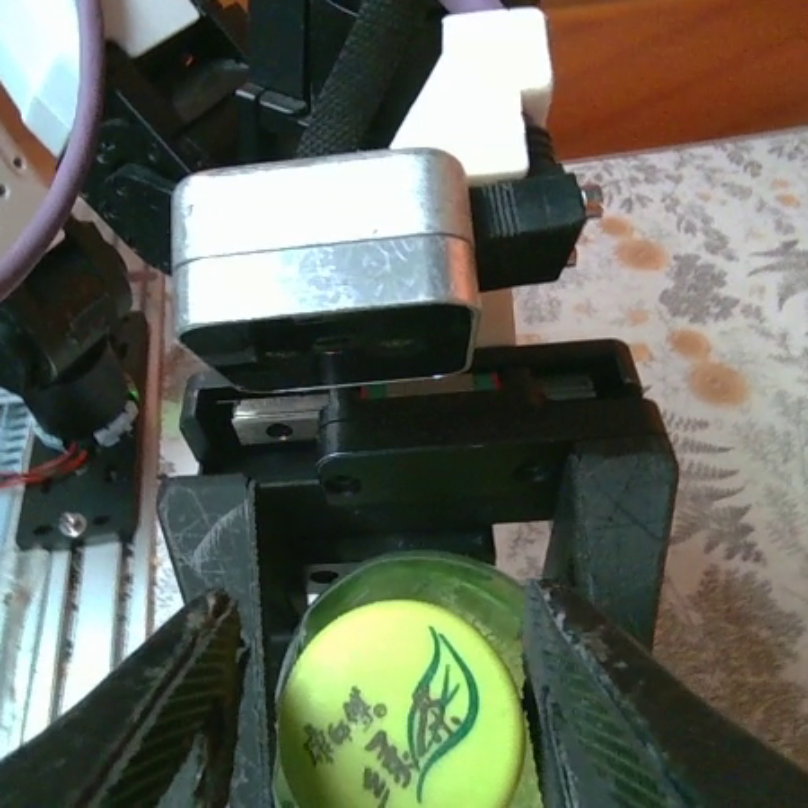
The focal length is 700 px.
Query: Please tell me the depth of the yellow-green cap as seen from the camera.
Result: Looks like 8.3cm.
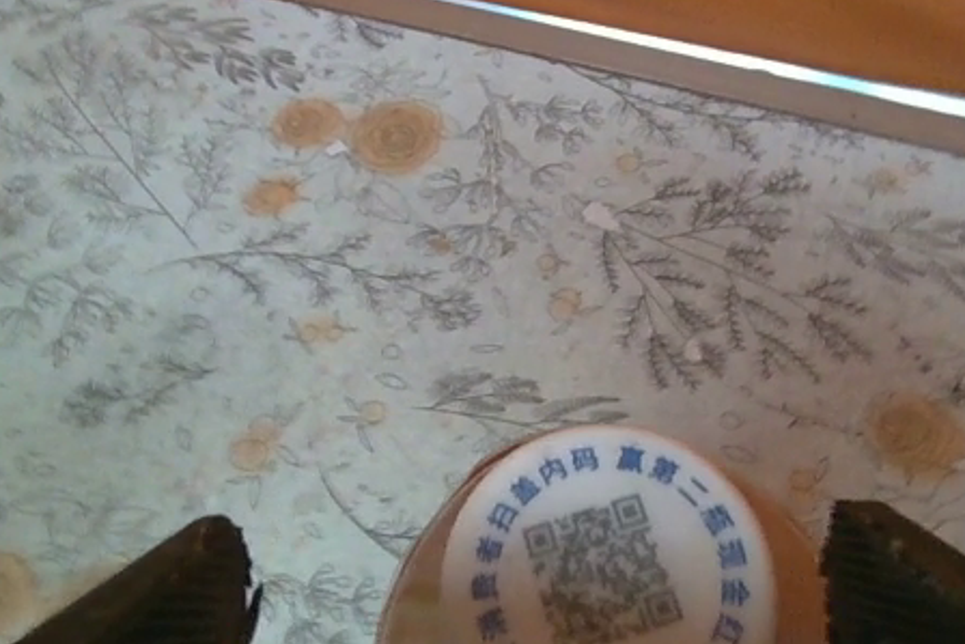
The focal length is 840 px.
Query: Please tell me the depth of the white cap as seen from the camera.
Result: Looks like 7.1cm.
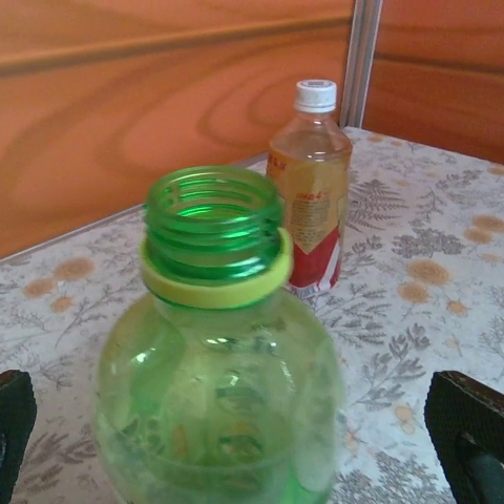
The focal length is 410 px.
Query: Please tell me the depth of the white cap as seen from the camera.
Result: Looks like 29.3cm.
